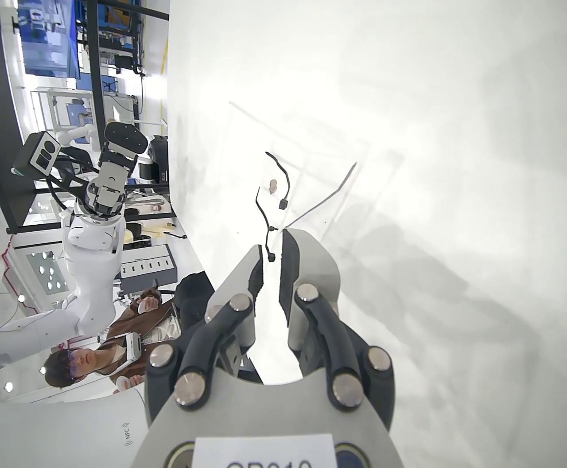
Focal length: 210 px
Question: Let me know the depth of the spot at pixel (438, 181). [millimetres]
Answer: Roughly 93 mm from the viewpoint.

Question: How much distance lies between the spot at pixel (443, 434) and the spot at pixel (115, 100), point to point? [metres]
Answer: Straight line: 4.339 m.

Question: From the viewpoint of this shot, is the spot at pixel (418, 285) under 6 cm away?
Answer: No

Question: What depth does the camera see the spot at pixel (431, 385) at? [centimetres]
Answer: 10.6 cm or so.

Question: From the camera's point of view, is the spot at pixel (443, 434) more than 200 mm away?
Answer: No

